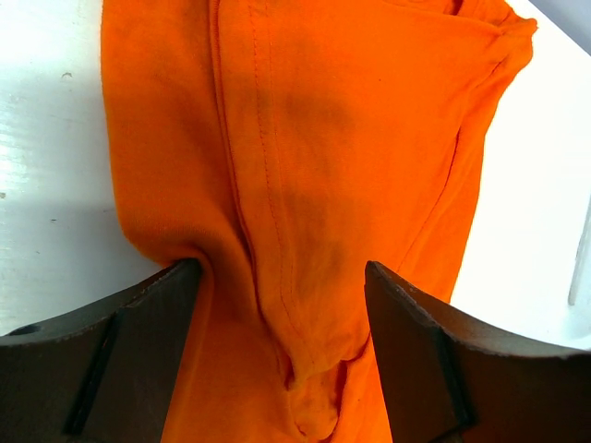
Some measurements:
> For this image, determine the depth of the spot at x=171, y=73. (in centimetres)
13.1 cm
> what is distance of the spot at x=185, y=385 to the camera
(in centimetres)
15.1 cm
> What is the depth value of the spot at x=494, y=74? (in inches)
8.7 in
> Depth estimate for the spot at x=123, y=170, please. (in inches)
5.0 in
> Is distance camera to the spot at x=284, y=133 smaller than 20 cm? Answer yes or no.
yes
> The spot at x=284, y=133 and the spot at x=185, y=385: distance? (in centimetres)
11.6 cm
